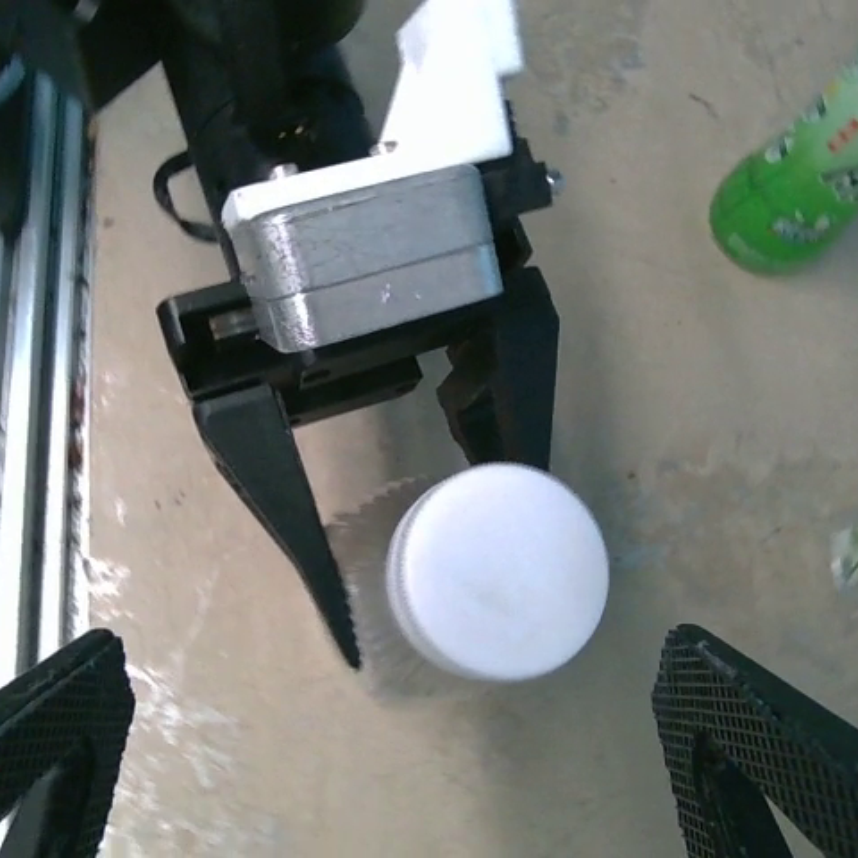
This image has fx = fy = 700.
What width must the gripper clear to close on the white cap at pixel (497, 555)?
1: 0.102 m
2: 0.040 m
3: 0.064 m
2
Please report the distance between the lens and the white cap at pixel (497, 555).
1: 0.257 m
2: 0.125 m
2
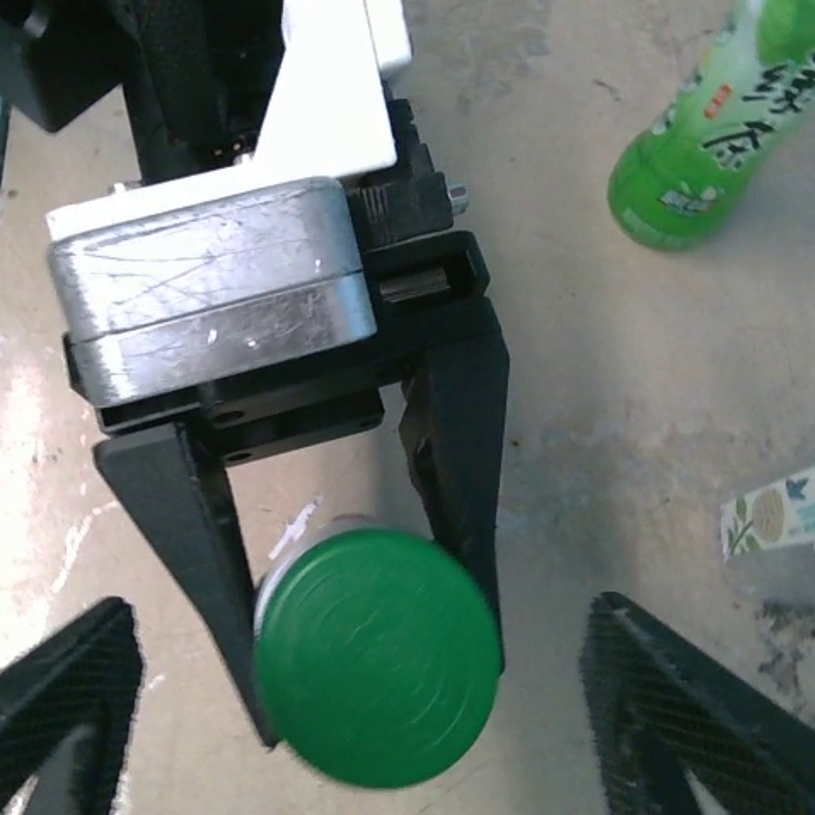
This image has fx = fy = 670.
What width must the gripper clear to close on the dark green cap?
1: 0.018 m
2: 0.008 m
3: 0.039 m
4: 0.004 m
3
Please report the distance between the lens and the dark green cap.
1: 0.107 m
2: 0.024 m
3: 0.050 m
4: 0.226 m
1
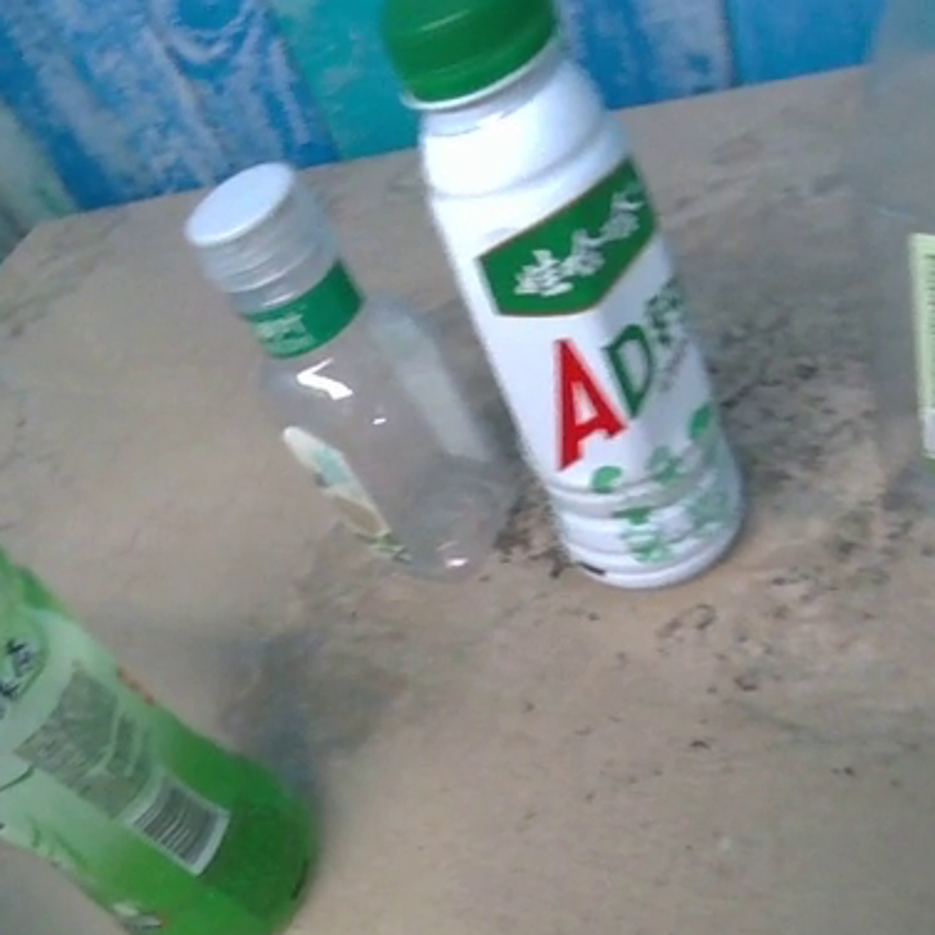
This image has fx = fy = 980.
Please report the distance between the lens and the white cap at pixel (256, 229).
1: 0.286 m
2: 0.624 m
1
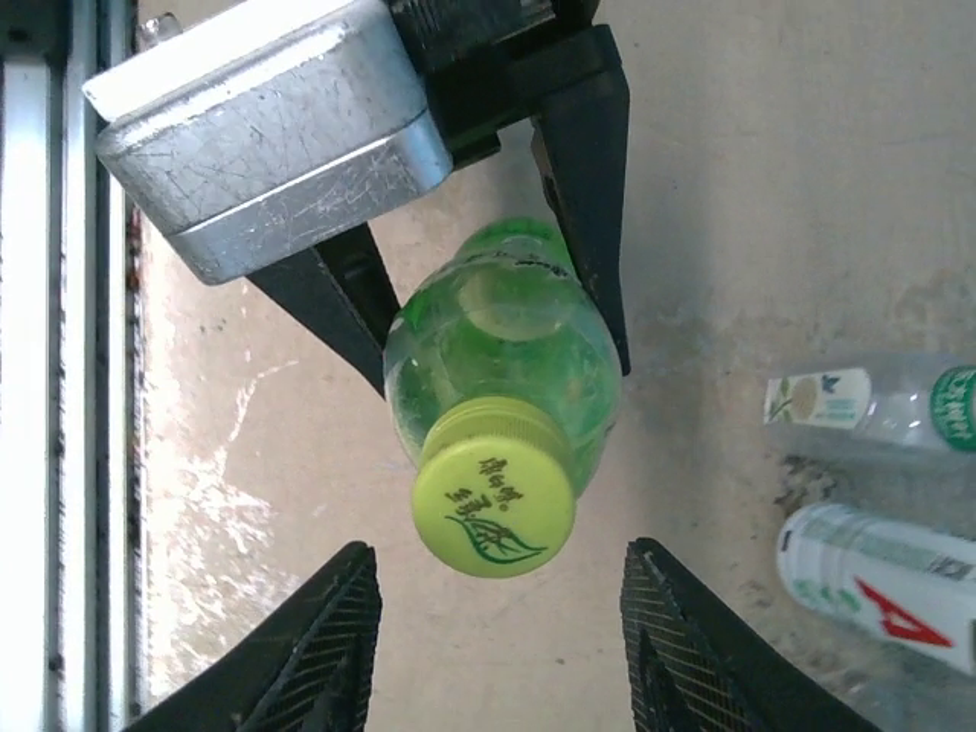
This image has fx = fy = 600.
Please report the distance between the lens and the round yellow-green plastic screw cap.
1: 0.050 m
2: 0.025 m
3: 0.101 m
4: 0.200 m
3
